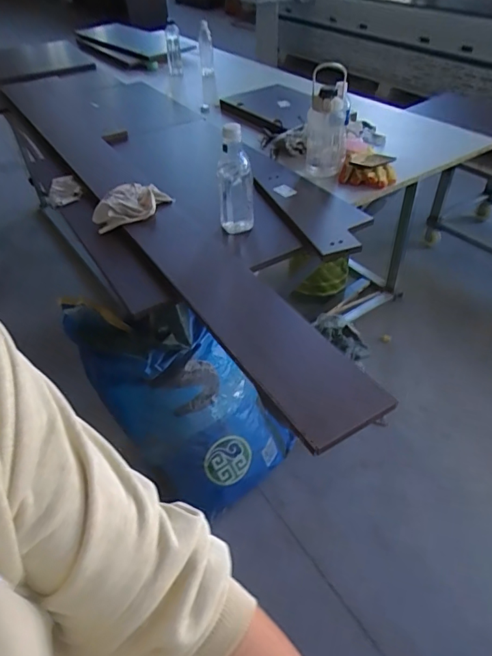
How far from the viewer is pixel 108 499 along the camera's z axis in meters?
0.28

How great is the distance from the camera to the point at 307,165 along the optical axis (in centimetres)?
148.3

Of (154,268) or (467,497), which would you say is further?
(467,497)

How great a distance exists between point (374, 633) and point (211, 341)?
939 mm

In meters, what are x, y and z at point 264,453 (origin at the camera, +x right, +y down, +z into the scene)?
(0.058, 0.386, 1.445)

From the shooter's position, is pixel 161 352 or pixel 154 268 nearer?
pixel 154 268

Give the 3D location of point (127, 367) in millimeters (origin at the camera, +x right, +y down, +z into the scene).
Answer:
(-334, 113, 1321)

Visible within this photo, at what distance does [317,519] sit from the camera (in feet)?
5.01

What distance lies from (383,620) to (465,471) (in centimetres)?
54.5

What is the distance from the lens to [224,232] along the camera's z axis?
117.5 cm

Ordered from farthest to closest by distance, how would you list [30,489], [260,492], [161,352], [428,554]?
1. [260,492]
2. [428,554]
3. [161,352]
4. [30,489]

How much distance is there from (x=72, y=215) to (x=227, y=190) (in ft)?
1.59

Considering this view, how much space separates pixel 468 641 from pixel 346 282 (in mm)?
1468

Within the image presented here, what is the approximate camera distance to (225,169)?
44.57 inches

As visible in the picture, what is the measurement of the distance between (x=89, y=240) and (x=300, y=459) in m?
0.99

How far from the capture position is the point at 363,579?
1.40 meters

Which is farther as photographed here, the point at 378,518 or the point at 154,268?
the point at 378,518

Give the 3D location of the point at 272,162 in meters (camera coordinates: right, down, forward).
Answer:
(0.090, -0.568, 1.608)

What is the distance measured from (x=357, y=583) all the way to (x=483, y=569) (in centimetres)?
36.1

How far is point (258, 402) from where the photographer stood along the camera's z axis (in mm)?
1497

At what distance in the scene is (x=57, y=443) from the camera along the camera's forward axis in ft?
0.86

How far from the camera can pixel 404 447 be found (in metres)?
1.64

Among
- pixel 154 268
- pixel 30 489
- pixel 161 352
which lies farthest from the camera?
pixel 161 352
